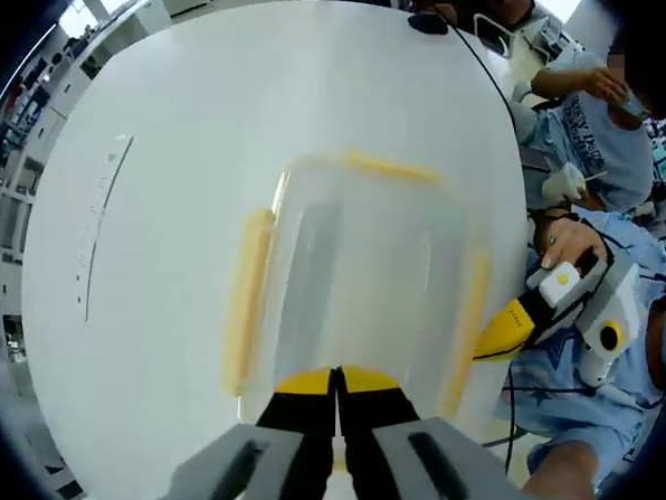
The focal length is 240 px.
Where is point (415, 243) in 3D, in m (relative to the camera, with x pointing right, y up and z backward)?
(0.079, 0.007, -0.218)

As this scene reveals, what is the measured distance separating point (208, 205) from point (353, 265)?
165 millimetres

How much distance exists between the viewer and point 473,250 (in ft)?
0.713

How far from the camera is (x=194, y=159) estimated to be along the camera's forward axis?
235mm

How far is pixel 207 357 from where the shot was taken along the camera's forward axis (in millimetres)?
199

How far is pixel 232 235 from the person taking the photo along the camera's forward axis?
219 mm

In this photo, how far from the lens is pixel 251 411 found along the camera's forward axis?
0.190 m

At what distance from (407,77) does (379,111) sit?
9.4 cm

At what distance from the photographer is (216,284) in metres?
0.211

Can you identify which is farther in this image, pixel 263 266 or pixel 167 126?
pixel 167 126

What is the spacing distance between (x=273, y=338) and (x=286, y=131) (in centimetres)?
21.9

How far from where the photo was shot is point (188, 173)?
23.2cm

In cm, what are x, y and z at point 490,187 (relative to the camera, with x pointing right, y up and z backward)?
(18.7, 7.6, -23.0)

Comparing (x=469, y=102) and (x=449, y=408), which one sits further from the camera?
(x=469, y=102)

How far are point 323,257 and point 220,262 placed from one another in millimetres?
103

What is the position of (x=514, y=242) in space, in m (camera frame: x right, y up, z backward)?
(0.215, 0.011, -0.219)

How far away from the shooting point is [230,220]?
0.728 ft

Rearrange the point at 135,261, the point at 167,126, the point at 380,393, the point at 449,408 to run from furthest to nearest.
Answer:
the point at 167,126
the point at 135,261
the point at 449,408
the point at 380,393

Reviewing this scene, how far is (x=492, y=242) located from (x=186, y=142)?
0.391 m

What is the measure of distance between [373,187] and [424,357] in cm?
17.5

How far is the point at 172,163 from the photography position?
0.772 ft

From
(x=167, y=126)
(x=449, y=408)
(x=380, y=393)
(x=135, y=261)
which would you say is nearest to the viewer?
(x=380, y=393)

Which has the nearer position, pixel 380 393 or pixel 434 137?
pixel 380 393
